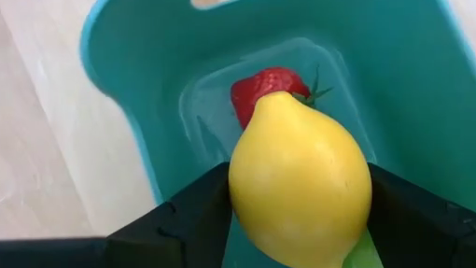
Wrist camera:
Q: In a mirrored, selfie-style preview of this shot, which way from the strawberry at column 266, row 80 is the open teal tupperware: right or left? Return JSON.
A: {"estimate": "right"}
Q: A point further along the ray from the open teal tupperware past the lemon lies on which side of the lemon, right or left? Return JSON.
A: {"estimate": "right"}
Q: Suppose a haze effect is added that grows stronger toward the bottom of the picture; which of the open teal tupperware or the lemon looks hazier? Return JSON.
A: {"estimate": "the lemon"}
